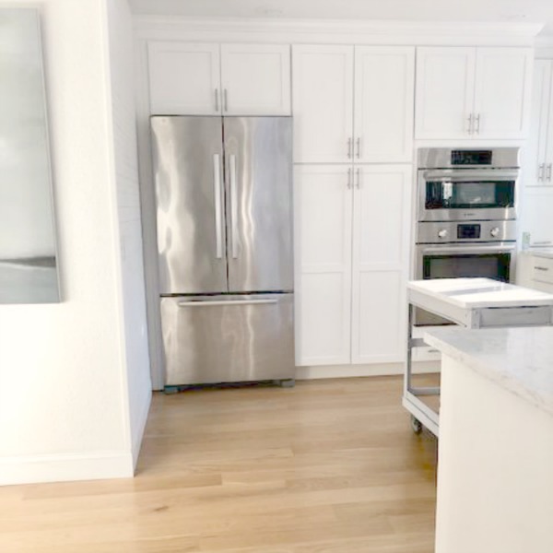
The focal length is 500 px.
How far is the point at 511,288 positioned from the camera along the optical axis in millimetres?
2459

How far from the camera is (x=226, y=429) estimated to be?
2.95m

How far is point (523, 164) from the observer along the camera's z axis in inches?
144

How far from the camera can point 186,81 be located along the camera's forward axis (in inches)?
130

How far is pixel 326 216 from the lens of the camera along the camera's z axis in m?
3.54

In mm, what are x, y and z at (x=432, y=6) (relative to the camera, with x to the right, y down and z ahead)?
(973, -1680, 3105)

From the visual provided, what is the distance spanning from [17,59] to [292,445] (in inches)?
89.7

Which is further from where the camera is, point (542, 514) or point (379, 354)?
point (379, 354)

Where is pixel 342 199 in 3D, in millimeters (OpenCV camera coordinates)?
(467, -546, 3535)

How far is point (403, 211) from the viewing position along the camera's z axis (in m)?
3.59

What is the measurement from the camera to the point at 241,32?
10.8 ft

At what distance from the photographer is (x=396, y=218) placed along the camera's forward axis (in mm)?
3598

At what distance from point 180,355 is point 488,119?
2.76m

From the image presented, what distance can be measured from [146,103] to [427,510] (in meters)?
2.87

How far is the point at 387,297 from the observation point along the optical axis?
12.0 feet

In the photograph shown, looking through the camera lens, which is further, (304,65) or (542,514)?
(304,65)

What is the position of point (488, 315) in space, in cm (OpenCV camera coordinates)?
(90, 17, 212)

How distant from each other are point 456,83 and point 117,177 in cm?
250

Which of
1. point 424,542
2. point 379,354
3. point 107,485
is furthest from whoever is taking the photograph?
point 379,354

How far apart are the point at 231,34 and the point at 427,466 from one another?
2.88 metres

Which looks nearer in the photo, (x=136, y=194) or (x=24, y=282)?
(x=24, y=282)

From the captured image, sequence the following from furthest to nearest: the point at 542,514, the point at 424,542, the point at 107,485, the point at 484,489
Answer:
the point at 107,485, the point at 424,542, the point at 484,489, the point at 542,514

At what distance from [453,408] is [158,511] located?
149 centimetres
